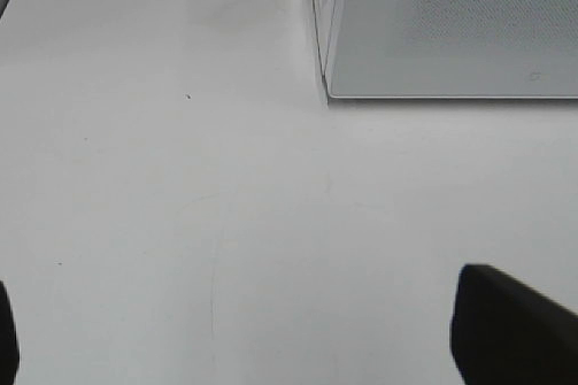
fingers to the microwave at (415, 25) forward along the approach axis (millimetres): 374
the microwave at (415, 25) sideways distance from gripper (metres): 0.15 right
